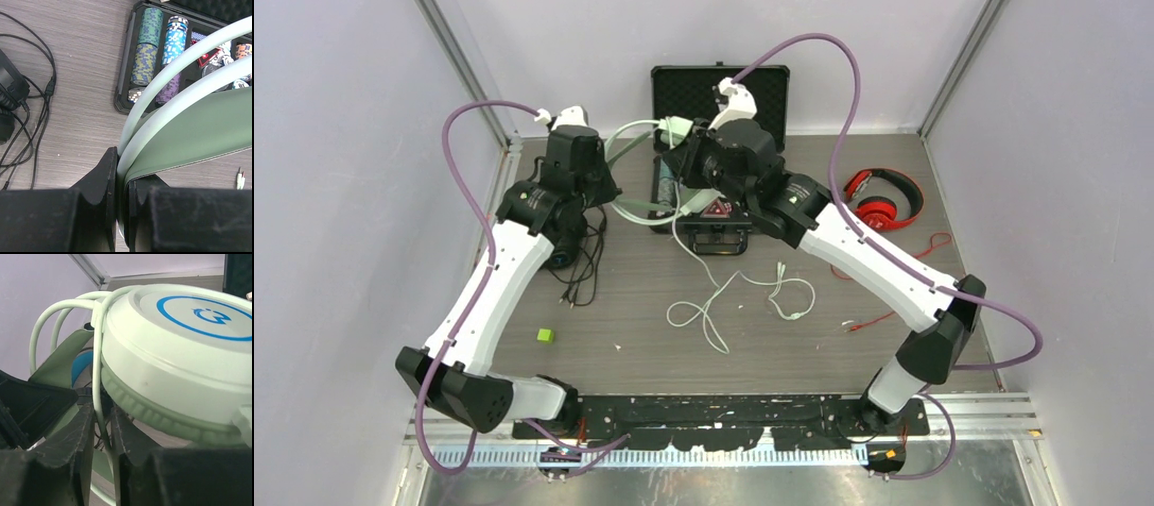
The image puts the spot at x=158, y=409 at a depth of 109 millimetres.
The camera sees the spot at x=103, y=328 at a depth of 125 millimetres.
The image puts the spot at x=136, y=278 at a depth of 718 millimetres.
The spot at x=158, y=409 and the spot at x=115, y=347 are 34 millimetres apart.
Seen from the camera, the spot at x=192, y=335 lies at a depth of 106 millimetres.
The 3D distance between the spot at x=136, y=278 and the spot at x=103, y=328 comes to 651 millimetres.
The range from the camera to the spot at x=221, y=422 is 102 millimetres.
